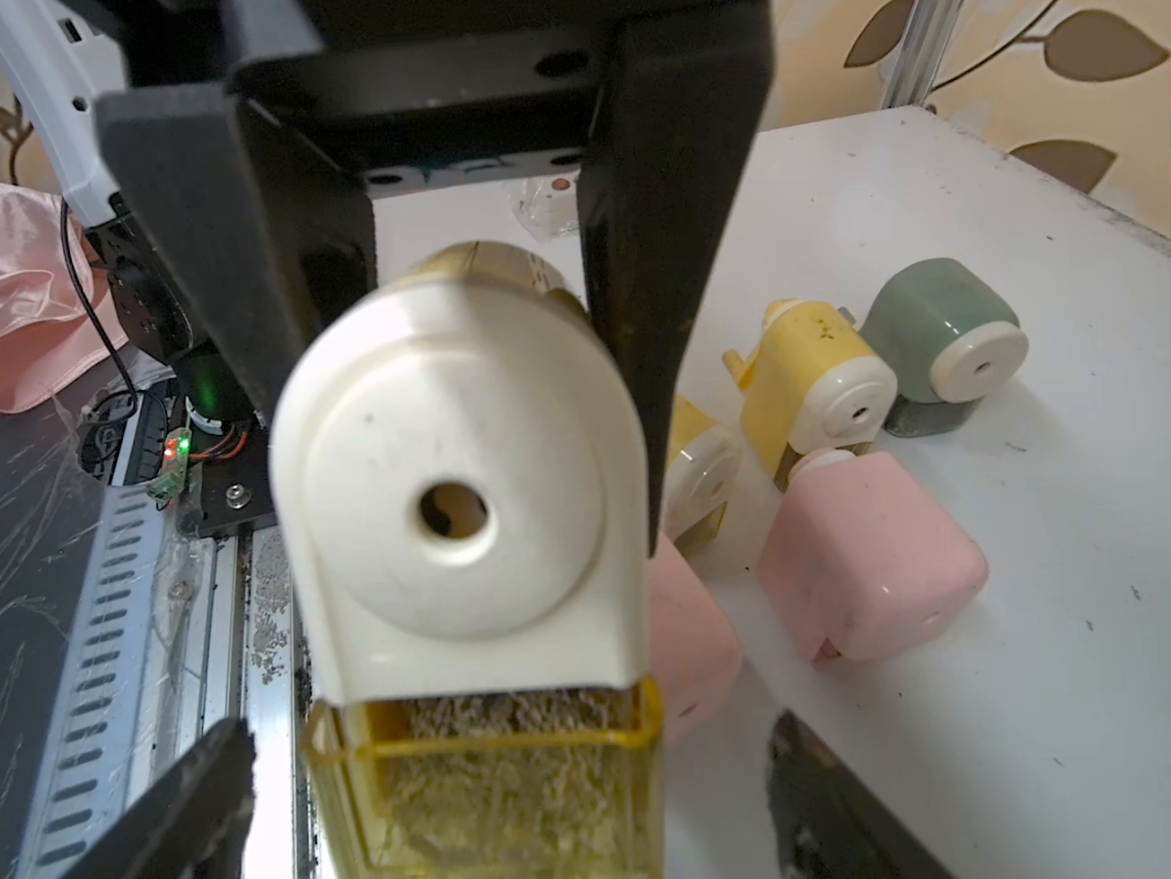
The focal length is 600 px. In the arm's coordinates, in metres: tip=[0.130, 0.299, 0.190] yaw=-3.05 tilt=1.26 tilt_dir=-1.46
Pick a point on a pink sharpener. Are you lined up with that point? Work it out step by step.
Pink sharpener: at (874, 567)
Where the gripper would land, going straight down: (512, 761)
Gap right in the image: about 0.135 m
Gap up in the image: about 0.098 m
Image right, in the arm's axes = (cos(yaw), sin(yaw)) = (cos(-3.05), sin(-3.05)) = (-0.996, -0.091)
Image up, in the arm's axes = (-sin(yaw), cos(yaw)) = (0.091, -0.996)
Move = gap right * image right + gap up * image up = 0.135 * (-0.996, -0.091) + 0.098 * (0.091, -0.996) = (-0.126, -0.110) m
Target = tip + move = (0.130, 0.299) + (-0.126, -0.110) = (0.004, 0.189) m
Length of the move = sqrt((-0.126)^2 + (-0.110)^2) = 0.167 m
Lined up (within 0.02 m)? 0.167 >= 0.02, so no
